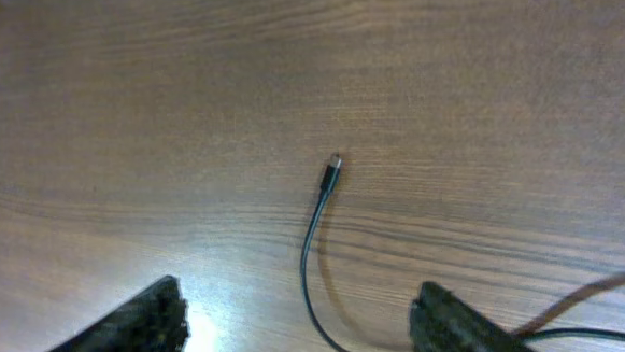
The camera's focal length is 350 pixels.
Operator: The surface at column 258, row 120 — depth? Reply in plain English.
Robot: About 27.6 cm.
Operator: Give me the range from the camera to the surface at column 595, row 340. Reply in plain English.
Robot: The surface at column 595, row 340 sits about 20.2 cm away.
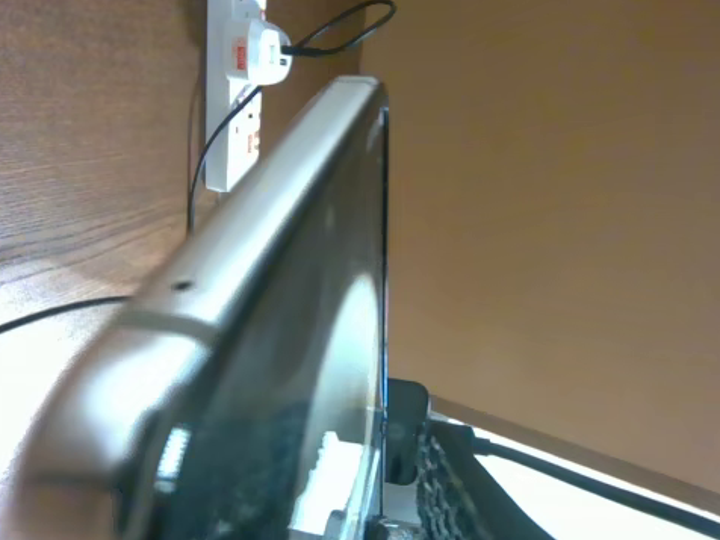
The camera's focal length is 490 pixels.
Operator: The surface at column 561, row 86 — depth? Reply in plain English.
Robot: About 70.2 cm.
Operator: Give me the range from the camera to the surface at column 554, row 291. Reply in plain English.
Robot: The surface at column 554, row 291 sits about 77.5 cm away.
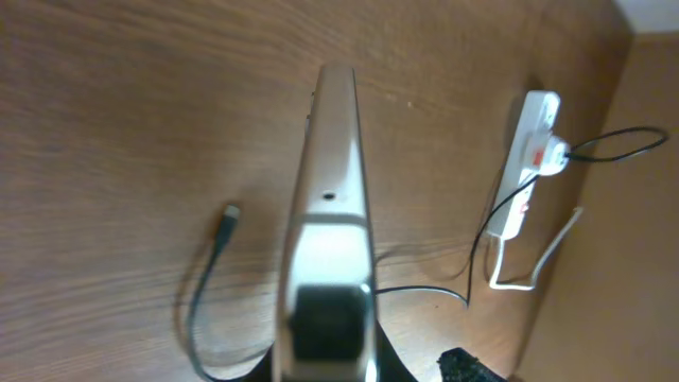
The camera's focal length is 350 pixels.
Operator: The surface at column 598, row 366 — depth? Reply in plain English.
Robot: About 73.0 cm.
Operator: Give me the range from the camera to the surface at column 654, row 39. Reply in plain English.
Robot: The surface at column 654, row 39 sits about 68.4 cm away.
